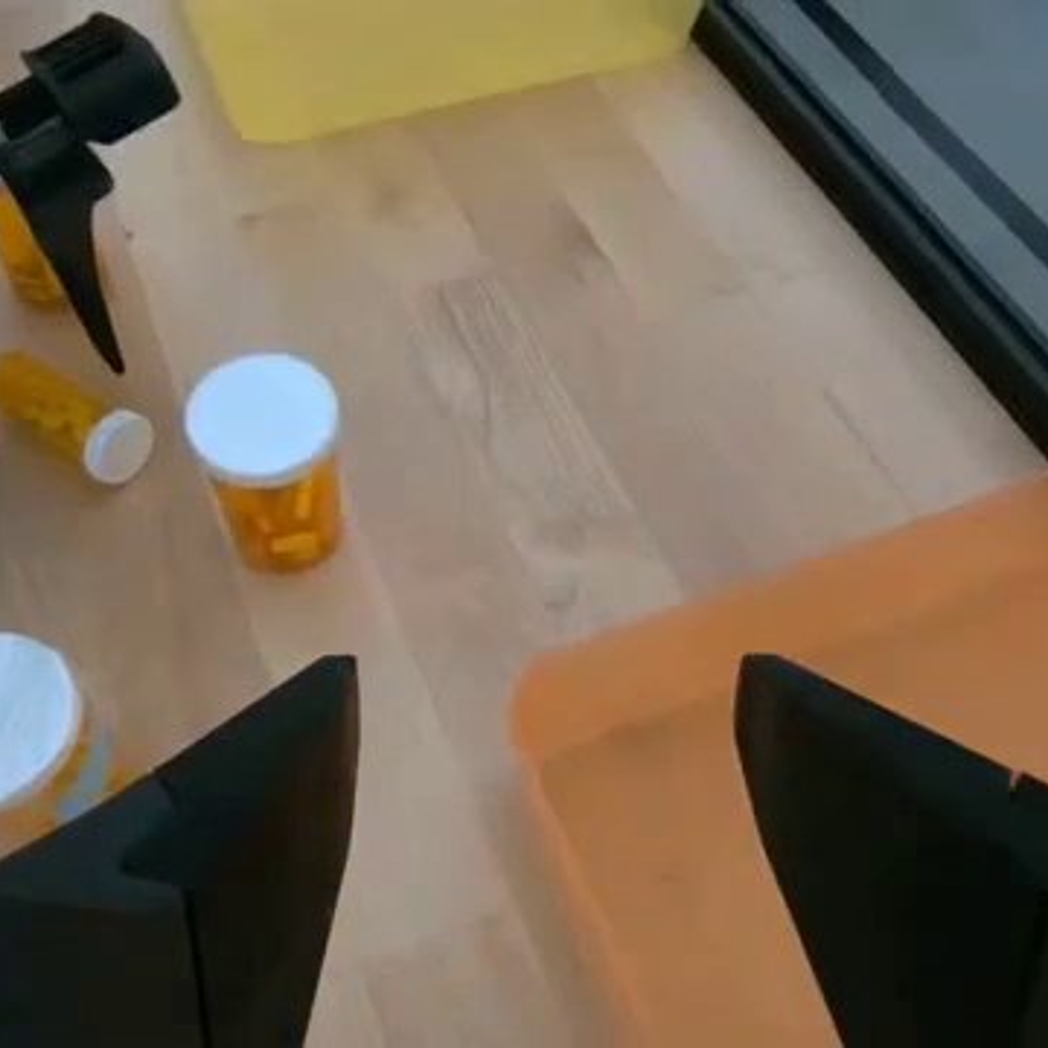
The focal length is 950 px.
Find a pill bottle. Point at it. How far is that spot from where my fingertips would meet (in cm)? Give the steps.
Where the fingertips would meet: pixel (545, 690), depth ≈ 10.9 cm
Pill bottle: pixel (260, 409), depth ≈ 27.5 cm
Ahead = object depth - fingertip depth = 27.5 - 10.9 = 16.6 cm
Right of the fingertips ≈ -6.7 cm
Down from the fingertips ≈ -5.4 cm
Total distance = sqrt(ahead^2 + right^2 + down^2) = sqrt(16.6^2 + (-6.7)^2 + (-5.4)^2) = 18.7 cm
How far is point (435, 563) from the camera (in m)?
0.33
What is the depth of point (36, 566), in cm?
32.0
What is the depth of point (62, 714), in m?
0.23
